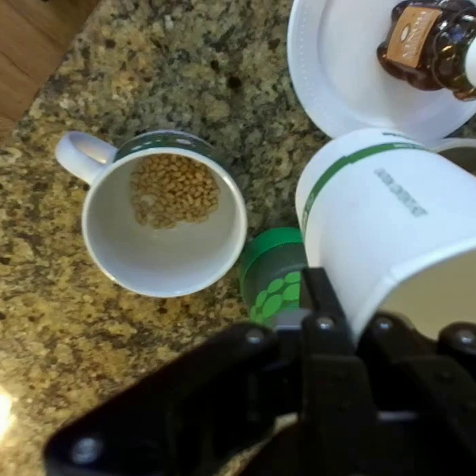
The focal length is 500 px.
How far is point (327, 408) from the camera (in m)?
0.089
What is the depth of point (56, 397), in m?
0.558
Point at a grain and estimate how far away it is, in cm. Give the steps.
Location: (175, 190)
Opposite edges: (130, 191), (218, 191)
Size in the image = 218 − 130 = 88 px
Physical size ≈ 7.6 cm
Distance = focal length × physical size ÷ size in the image = 500 × 7.6 ÷ 88 = 43.2 cm
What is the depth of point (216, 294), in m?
0.505
